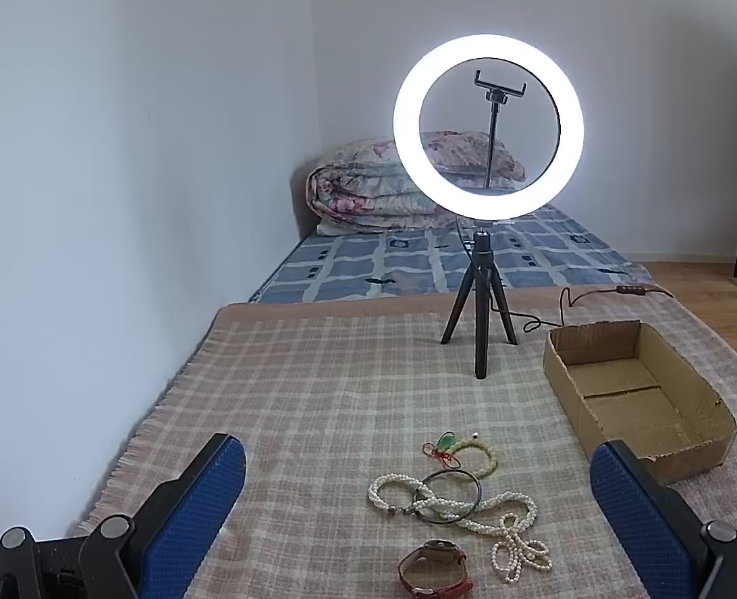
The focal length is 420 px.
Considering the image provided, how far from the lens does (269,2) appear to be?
1034mm

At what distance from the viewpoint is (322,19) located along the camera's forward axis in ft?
5.151

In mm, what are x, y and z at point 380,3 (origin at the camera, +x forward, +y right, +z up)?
(1519, 16, 1326)

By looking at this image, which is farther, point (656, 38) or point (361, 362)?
point (656, 38)

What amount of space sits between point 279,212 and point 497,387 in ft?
3.034

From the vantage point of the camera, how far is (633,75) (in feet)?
4.835

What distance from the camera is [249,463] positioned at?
45.2cm

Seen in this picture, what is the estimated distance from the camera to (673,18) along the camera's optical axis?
1.287 meters

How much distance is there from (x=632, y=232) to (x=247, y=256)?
182.0cm

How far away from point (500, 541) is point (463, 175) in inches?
47.07

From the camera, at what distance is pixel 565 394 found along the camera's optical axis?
455 mm

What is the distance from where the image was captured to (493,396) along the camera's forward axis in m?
0.525

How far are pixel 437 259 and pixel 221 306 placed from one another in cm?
57.3

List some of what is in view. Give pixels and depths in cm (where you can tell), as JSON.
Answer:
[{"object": "red-strapped watch", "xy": [436, 573], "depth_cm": 30.4}, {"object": "folded quilt", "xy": [372, 193], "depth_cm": 137.6}, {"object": "checked blanket", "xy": [311, 409], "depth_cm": 54.0}, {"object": "white pearl necklace", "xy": [510, 534]}, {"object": "tripod", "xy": [483, 315], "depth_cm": 57.8}, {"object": "dark bangle", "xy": [449, 497]}]

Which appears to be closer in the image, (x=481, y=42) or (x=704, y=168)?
(x=481, y=42)

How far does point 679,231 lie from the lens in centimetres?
172.9

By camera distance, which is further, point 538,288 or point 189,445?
point 538,288

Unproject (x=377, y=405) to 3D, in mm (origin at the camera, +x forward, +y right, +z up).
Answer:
(538, 11, -139)
